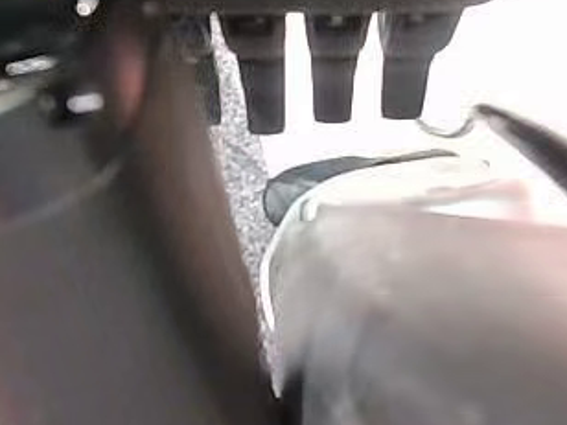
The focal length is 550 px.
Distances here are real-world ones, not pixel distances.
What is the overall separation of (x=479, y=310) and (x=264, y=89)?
7.9cm

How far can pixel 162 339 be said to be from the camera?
0.248 ft

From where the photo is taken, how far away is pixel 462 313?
0.337 ft

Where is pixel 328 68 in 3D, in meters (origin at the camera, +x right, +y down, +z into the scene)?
(0.011, -0.037, 0.137)

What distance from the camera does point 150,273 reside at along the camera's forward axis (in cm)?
7.0

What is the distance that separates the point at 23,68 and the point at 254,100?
10.2 cm

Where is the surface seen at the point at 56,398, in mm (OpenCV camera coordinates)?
(-31, 25, 76)

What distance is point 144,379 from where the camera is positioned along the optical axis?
78 millimetres

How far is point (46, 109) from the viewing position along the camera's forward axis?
54 mm

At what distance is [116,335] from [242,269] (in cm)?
2.5

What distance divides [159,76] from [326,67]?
0.261 feet

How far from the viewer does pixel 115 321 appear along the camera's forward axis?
7.0cm

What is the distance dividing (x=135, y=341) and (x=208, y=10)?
1.79 inches

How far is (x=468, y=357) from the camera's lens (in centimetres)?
9.4

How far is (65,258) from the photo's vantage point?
0.06 m

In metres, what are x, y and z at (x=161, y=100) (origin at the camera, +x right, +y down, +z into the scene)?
(-0.015, -0.014, 0.065)

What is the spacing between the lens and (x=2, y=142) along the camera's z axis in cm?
5.4
